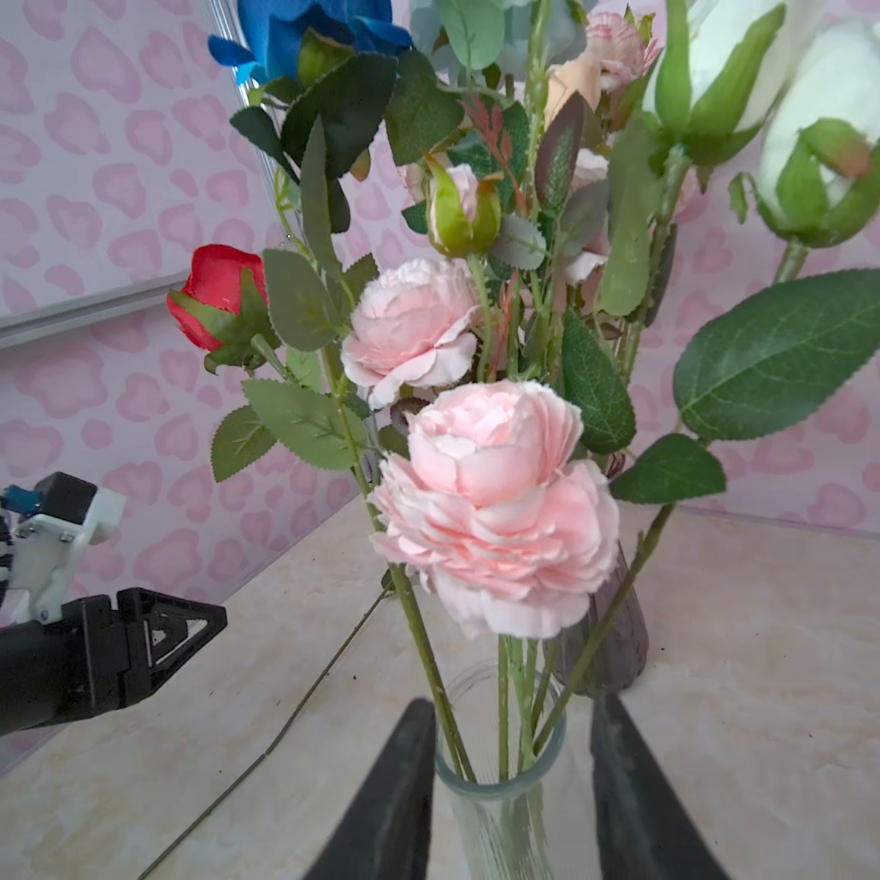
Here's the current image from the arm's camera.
Query: Would the NumPy slice img[:, img.shape[1] // 2:] include the green stem seen at (648, 542)?
Result: yes
Query: If a line-scan sensor read this frame column by column starting from the left edge, which would it capture first, the green stem seen at (648, 542) or the dark blue flower seen at (379, 34)?
Result: the dark blue flower
Query: Counting pixel columns from the left edge, does the red rose seen at (213, 285) sit in a higher-numbered column than the dark blue flower seen at (379, 34)?
Result: no
Query: In a nearest-first ordering of the red rose seen at (213, 285) and the dark blue flower seen at (379, 34) by distance from the camera, would placing the dark blue flower seen at (379, 34) second be correct or wrong?
Result: wrong
Query: At a constant speed, which of the red rose seen at (213, 285) or the dark blue flower seen at (379, 34) would the camera reach later if heading straight for it?
Result: the red rose
Query: Starting a slow upward pan at the bottom of the picture, which would a viewer see before the other: the red rose seen at (213, 285) or the green stem seen at (648, 542)?
Result: the green stem
